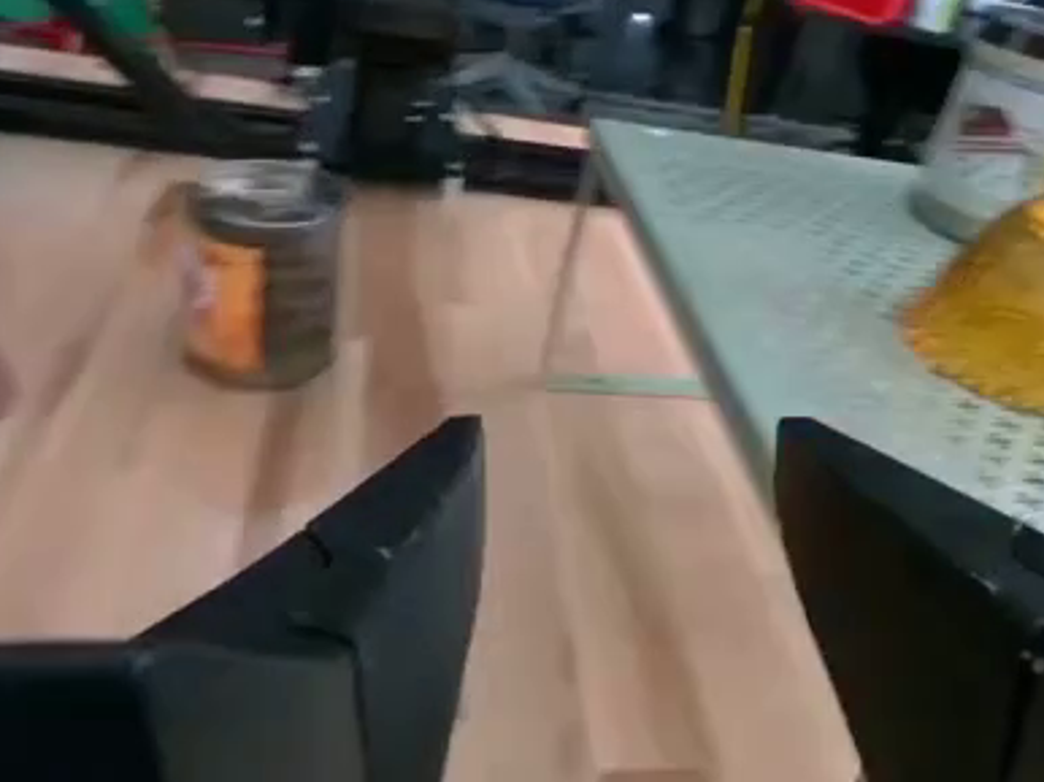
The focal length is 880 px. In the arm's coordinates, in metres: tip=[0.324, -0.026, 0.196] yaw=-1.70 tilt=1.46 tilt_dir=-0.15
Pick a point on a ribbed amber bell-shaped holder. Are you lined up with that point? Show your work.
Ribbed amber bell-shaped holder: pixel (1018, 326)
Spot straight below the gripper: below the picture
Offset right in the picture ≈ 0.133 m
Offset up in the picture ≈ 0.141 m
Picture right, in the arm's axes = (cos(yaw), sin(yaw)) = (cos(-1.70), sin(-1.70)) = (-0.129, -0.992)
Picture up, in the arm's axes = (-sin(yaw), cos(yaw)) = (0.992, -0.129)
Move = offset right × picture right + offset up × picture up = 0.133 × (-0.129, -0.992) + 0.141 × (0.992, -0.129) = (0.123, -0.150) m
Goal = tip + move = (0.324, -0.026) + (0.123, -0.150) = (0.447, -0.176) m
Length of the move = √(0.123² + (-0.150)²) = 0.194 m
Lined up (within 0.02 m)? 0.194 ≥ 0.02, so no
